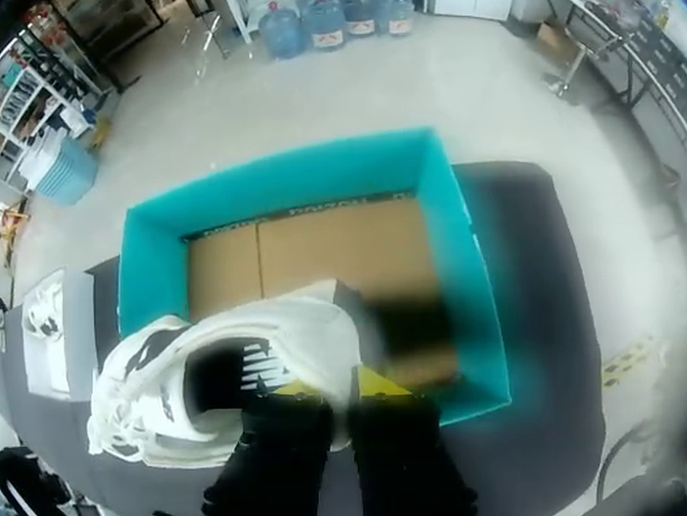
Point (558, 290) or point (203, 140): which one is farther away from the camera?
point (203, 140)

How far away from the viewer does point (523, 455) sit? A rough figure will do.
~28 cm

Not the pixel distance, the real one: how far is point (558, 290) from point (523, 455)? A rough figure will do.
~27 cm

